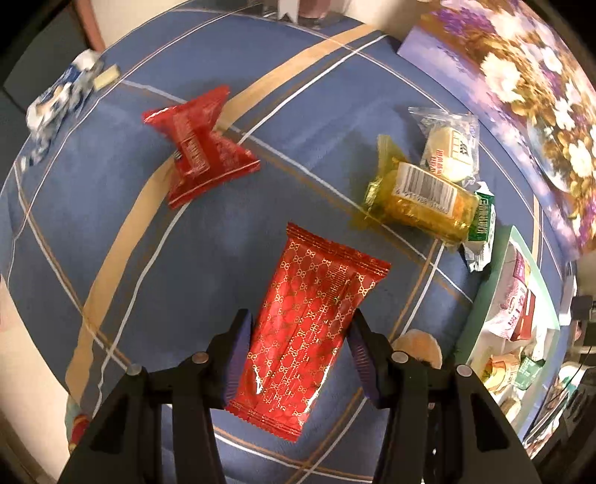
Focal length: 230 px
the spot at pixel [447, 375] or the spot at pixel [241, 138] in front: The spot at pixel [447, 375]
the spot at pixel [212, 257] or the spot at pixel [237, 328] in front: The spot at pixel [237, 328]
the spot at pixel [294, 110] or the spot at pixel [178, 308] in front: The spot at pixel [178, 308]
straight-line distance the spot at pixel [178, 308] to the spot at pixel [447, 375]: 16 cm
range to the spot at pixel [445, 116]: 15 cm
